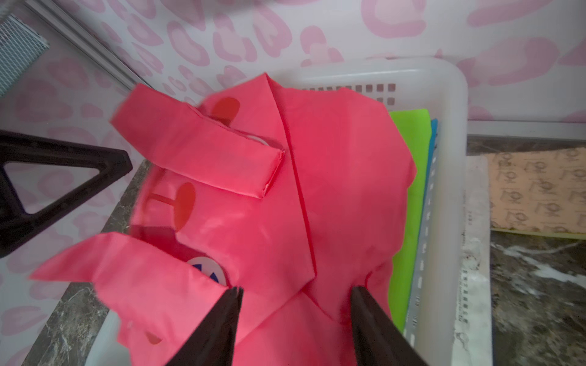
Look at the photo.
Estimate depth: point (298, 249). Tell me briefly.
Answer:
Point (298, 249) is at a depth of 5.1 inches.
Tell me how far into the scene the green sheet at (412, 191) sits, measured from the camera. Tell me briefly.
Answer:
Measured from the camera, the green sheet at (412, 191) is 5.4 inches away.
Measure the straight-line distance from the green sheet at (412, 191) to point (200, 239). Tell me briefly.
Answer:
Between the green sheet at (412, 191) and point (200, 239), the distance is 6.1 inches.
What's the distance from my viewpoint to point (255, 281)? Tell me briefly.
Answer:
Point (255, 281) lies at roughly 5.2 inches from the camera.
distance from point (255, 281) to point (74, 106)? Tell me briefly.
Answer:
The estimated distance from point (74, 106) to point (255, 281) is 22.0 inches.
I'd like to know which is nearer the camera: point (266, 80) or point (74, 106). Tell me briefly.
Answer:
Between point (266, 80) and point (74, 106), the one that comes first in depth is point (266, 80).
